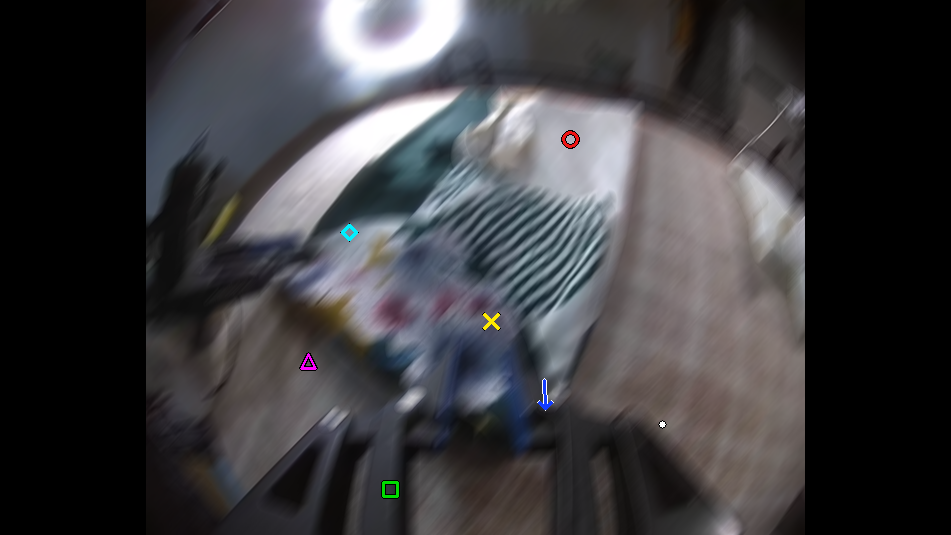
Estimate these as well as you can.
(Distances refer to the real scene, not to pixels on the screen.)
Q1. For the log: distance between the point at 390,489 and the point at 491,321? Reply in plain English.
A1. Close to 3.8in.

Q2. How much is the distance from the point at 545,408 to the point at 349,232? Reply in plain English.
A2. It comes to 7.9in.

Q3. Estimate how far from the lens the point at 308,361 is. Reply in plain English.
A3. Close to 5.4in.

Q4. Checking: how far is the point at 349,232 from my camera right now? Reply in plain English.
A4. 7.7in.

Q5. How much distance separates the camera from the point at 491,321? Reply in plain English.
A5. Its depth is about 5.1in.

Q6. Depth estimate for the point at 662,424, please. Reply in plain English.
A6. Depth: 3.4in.

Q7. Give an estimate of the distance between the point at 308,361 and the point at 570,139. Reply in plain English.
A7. Best guess: 12.2in.

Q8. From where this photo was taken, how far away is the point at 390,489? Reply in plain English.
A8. Roughly 1.6in from the viewpoint.

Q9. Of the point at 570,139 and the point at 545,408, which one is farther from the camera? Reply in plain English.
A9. I think the point at 570,139.

